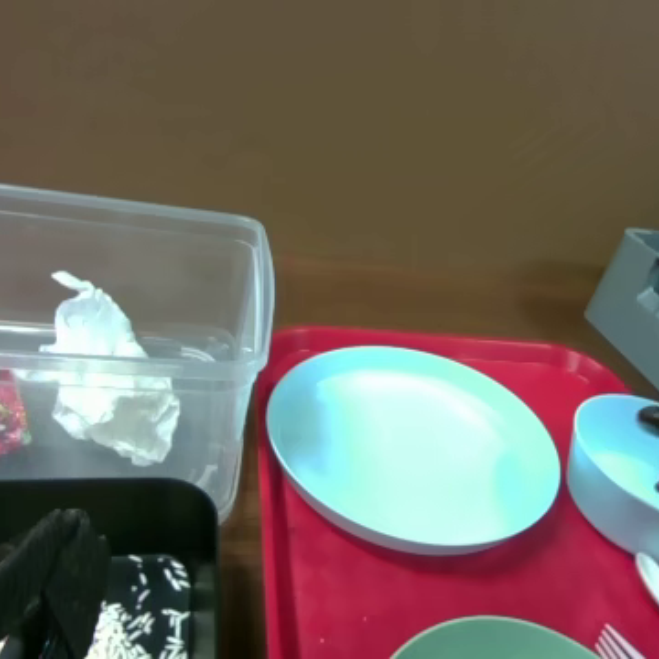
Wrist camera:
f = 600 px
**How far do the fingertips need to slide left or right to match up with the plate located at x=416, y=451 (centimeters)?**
Right: 1.6 cm.

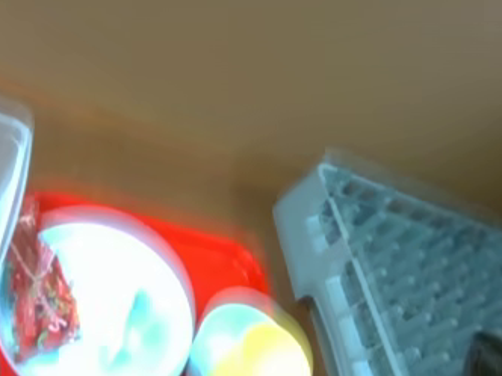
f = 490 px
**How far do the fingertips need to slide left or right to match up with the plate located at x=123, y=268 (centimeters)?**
Left: 10.9 cm.

